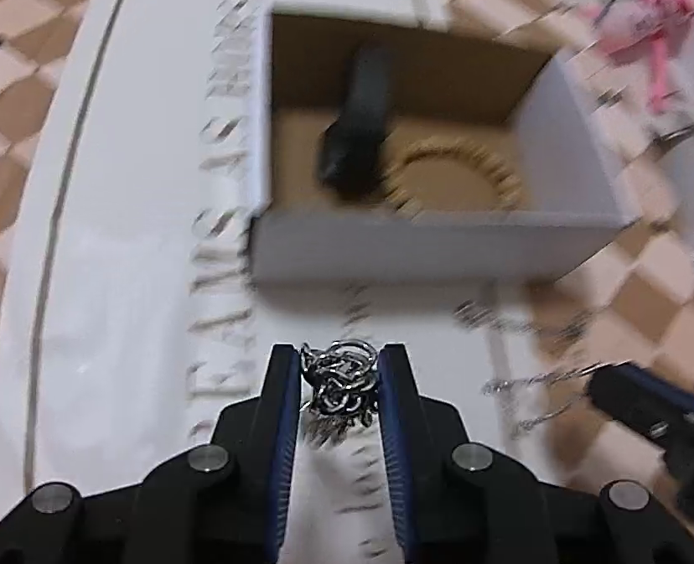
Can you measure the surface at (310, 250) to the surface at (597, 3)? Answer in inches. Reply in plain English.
That's roughly 39.5 inches.
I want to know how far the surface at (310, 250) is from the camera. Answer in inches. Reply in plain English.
Looks like 8.4 inches.
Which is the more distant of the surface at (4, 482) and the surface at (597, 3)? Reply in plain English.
The surface at (597, 3), I'd say.
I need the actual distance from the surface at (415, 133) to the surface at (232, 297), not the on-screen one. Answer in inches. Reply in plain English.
Roughly 5.9 inches.
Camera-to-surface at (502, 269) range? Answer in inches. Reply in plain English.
10.2 inches or so.
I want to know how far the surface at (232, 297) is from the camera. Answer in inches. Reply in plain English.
It's 9.4 inches away.
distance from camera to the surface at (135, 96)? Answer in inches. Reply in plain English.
It's about 10.6 inches away.
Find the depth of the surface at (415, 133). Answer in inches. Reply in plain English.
Depth: 11.9 inches.
